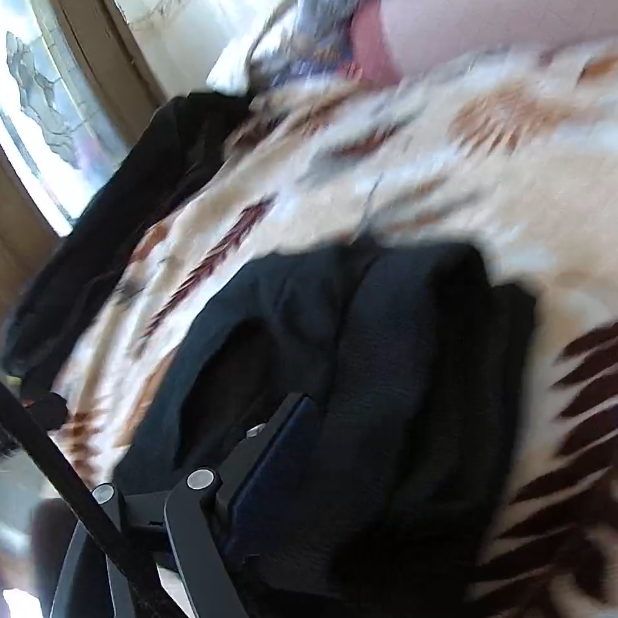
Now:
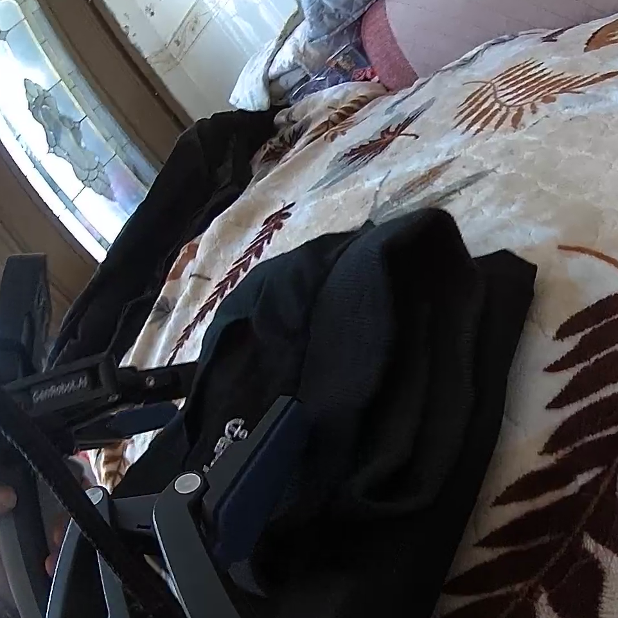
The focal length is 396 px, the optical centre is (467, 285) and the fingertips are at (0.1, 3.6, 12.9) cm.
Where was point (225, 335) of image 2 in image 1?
[234, 333]
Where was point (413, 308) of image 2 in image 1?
[449, 327]
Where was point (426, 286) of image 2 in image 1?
[459, 307]
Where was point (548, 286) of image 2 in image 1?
[549, 312]
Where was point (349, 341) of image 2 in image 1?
[391, 355]
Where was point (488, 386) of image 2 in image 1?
[506, 399]
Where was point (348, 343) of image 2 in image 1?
[390, 356]
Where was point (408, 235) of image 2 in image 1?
[449, 265]
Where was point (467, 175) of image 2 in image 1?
[466, 193]
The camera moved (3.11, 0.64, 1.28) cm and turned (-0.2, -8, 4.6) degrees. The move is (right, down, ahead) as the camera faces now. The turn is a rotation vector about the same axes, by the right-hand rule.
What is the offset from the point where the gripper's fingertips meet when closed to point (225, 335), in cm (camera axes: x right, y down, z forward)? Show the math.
In image 1: (234, 333)
Lens distortion: too large to triangulate
Depth by eye ≈ 14.8 cm
Right of the camera ≈ -10.6 cm
Down from the camera ≈ 2.2 cm
From the fingertips = (right, down, depth) − fingertips = (-10.6, 2.2, 14.8) − (0.1, 3.6, 12.9) = (-10.7, -1.4, 1.9) cm
Would closing now pinch that exact spot? no
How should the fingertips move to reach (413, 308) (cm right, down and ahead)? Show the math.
In image 1: (449, 327)
Lens distortion: small
With the camera's turn undone = (449, 327) rotated by (0.2, 8, -4.6) degrees = (508, 325)
Disparity in x = 508 − 413 = 95 px
Pixels from centre = 508 − 467 = 41 px
Depth = (focal length × move right − pixels from centre × move ahead) ÷ disparity = (396 × 3.11 − 41 × 1.28) ÷ 95 = (1231.56 − 52.48) ÷ 95 = 1179.08 ÷ 95 = 12.4 cm
Right of the camera = (x − centre x) × depth ÷ focal length = (413 − 467) × 12.4 ÷ 396 = -1.7 cm
Down from the camera = (y − centre y) × depth ÷ focal length = (308 − 285) × 12.4 ÷ 396 = 0.7 cm
From the fingertips = (right, down, depth) − fingertips = (-1.7, 0.7, 12.4) − (0.1, 3.6, 12.9) = (-1.8, -2.9, -0.5) cm
Would closing now pinch that exact spot? no
